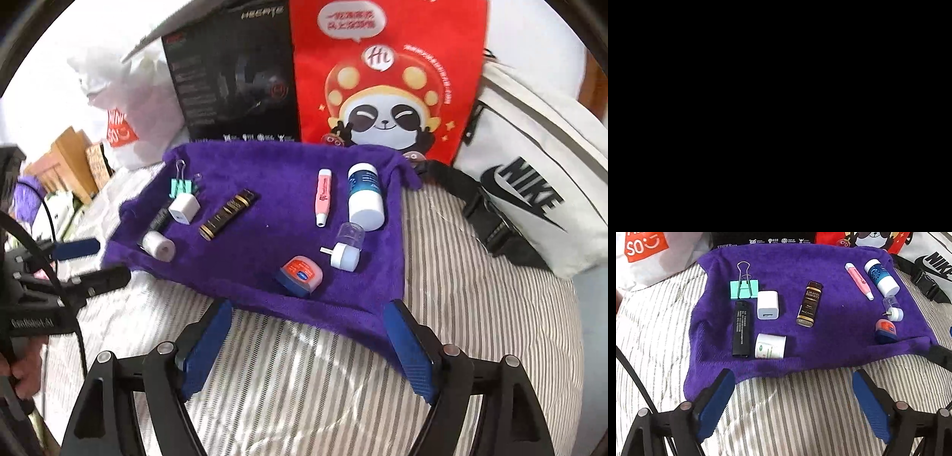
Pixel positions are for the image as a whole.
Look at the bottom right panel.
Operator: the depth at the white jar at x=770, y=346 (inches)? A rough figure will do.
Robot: Close to 7 in.
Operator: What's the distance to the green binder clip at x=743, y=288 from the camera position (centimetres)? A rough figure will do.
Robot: 23 cm.
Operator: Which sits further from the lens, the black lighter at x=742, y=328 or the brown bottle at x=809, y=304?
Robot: My answer is the brown bottle.
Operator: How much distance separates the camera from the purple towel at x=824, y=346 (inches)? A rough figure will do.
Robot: I'd estimate 8 in.
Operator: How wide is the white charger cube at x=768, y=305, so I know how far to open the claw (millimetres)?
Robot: About 27 mm across.
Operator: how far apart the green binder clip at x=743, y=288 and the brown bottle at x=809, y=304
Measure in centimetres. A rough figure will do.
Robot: It's about 10 cm.
